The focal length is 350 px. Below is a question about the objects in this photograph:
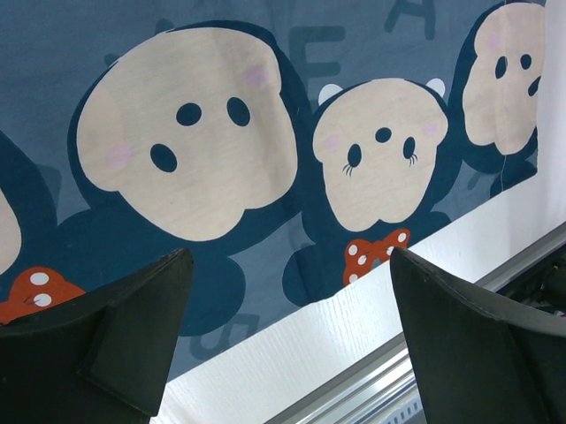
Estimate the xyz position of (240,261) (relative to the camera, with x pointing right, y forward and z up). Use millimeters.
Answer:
(-37, 277, -39)

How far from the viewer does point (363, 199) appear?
0.309 m

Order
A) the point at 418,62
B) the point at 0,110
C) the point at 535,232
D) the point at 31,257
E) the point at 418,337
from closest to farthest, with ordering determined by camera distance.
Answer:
the point at 418,337 → the point at 0,110 → the point at 31,257 → the point at 418,62 → the point at 535,232

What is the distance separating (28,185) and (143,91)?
86 mm

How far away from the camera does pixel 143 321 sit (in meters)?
0.102

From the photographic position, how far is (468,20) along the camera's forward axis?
0.953 ft

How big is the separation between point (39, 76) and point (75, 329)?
17.3 centimetres

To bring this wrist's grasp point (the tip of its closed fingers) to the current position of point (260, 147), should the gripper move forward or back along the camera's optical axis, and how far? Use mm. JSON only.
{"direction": "forward", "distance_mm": 100}

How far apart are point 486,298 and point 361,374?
1.164 ft

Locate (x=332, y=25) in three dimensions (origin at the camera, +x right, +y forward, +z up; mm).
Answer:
(31, 240, 132)

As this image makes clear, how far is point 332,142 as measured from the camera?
0.899 ft

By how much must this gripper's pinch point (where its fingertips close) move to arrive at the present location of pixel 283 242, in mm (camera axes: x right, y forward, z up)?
(-4, 138, -6)

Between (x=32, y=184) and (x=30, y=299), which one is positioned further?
(x=30, y=299)

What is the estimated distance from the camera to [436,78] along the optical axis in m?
0.297

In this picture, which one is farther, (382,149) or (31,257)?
(382,149)

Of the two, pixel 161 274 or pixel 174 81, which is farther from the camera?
pixel 174 81

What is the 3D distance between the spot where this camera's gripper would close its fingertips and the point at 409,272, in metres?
0.050

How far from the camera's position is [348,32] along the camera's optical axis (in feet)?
0.812

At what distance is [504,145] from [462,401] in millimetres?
359

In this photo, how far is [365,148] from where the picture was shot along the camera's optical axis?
0.955 ft

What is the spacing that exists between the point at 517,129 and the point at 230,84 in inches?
12.52

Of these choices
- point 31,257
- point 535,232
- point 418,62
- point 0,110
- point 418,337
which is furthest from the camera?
point 535,232

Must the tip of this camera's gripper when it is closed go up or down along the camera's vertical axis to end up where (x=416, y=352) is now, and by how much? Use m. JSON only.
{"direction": "down", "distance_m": 0.029}

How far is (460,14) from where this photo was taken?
28.5cm

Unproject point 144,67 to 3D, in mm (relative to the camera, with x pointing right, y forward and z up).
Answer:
(-84, 201, 85)

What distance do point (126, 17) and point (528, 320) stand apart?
0.225 metres

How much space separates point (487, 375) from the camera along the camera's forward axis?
75 millimetres
